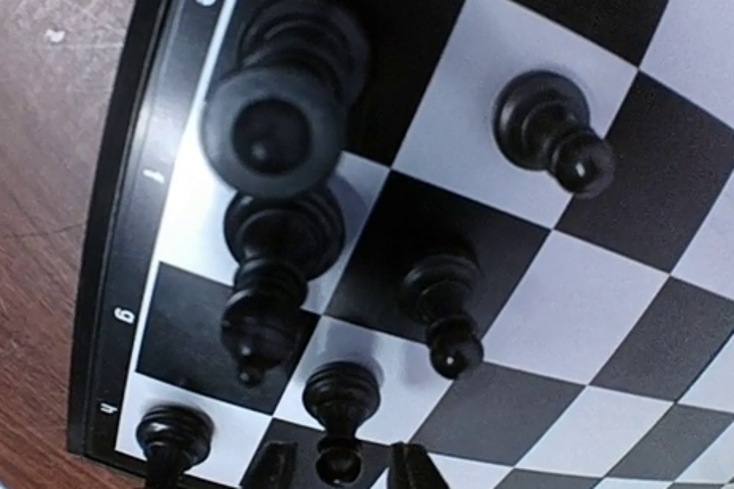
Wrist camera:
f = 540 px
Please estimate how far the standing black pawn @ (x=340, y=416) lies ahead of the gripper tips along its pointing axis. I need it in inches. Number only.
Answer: 0.3
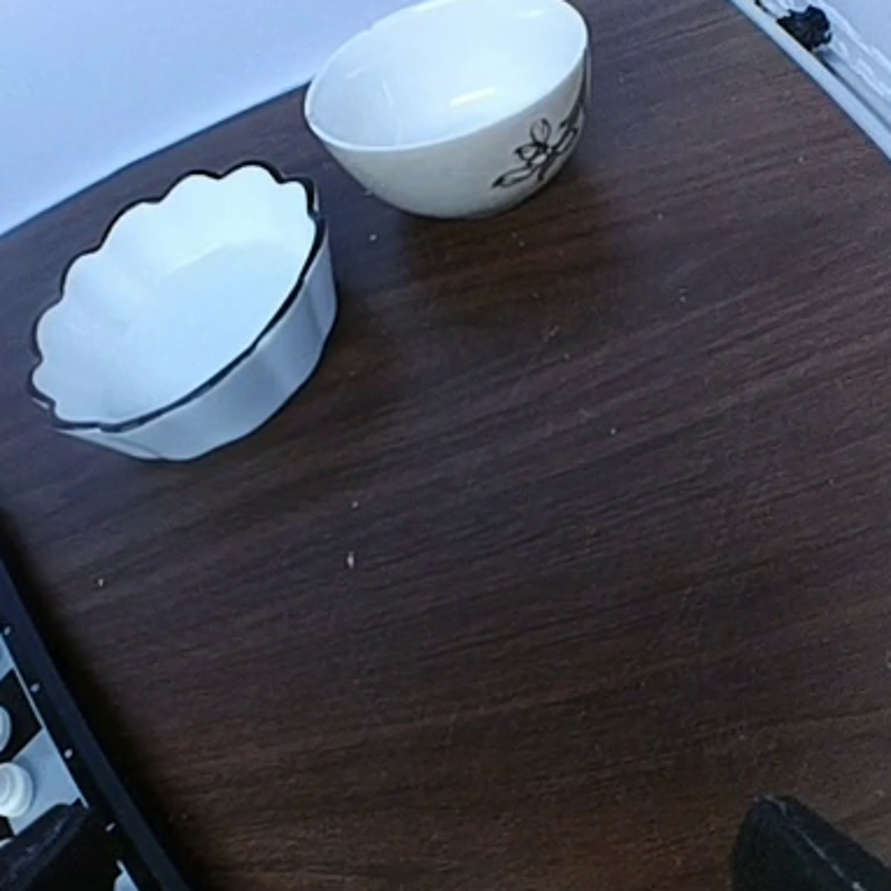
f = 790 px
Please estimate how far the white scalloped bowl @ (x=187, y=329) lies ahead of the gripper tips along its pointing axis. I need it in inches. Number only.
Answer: 10.5
